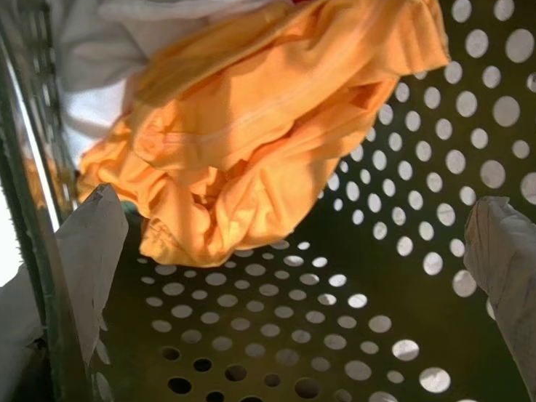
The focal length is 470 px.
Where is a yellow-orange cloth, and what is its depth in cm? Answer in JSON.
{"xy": [262, 93], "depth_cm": 26.2}
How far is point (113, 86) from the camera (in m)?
0.283
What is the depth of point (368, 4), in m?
0.249
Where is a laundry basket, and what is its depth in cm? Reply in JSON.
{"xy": [301, 366], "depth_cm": 29.6}
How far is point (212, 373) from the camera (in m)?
0.292
